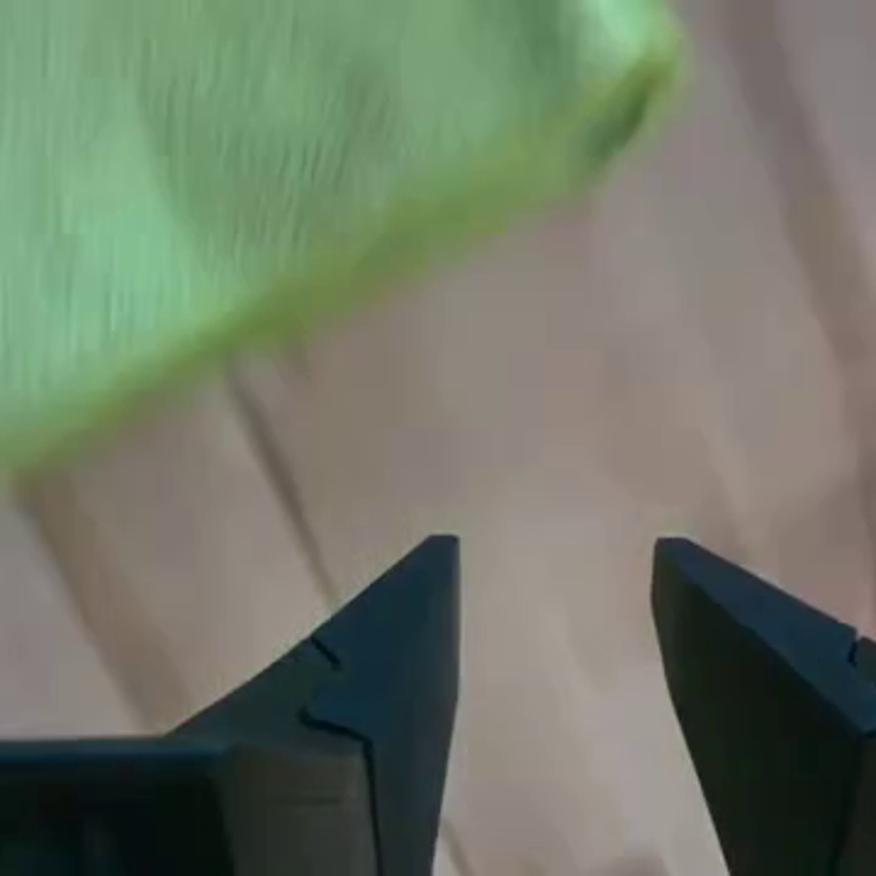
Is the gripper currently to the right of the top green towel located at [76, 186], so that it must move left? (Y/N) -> Y
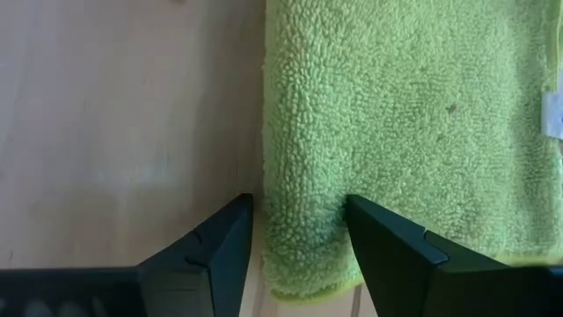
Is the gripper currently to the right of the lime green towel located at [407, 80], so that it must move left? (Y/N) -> N
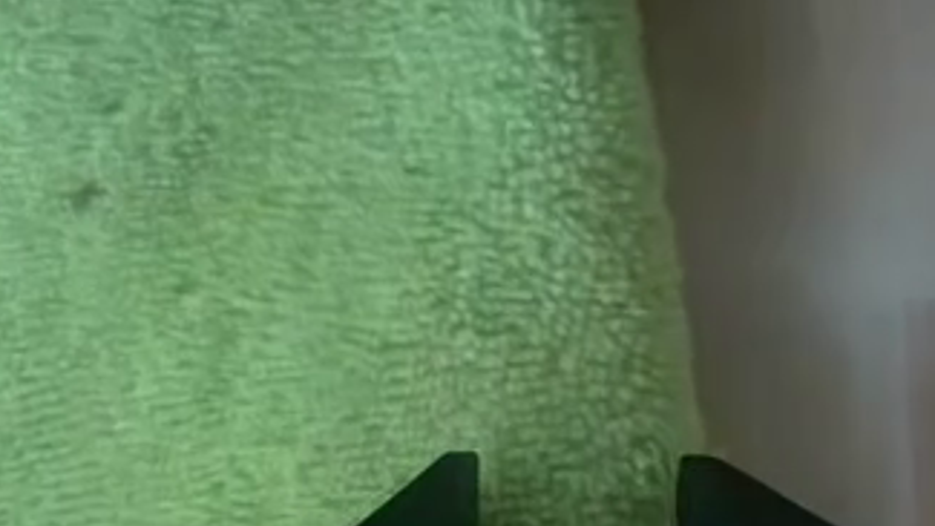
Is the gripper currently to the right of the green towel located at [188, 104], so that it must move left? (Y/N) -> Y
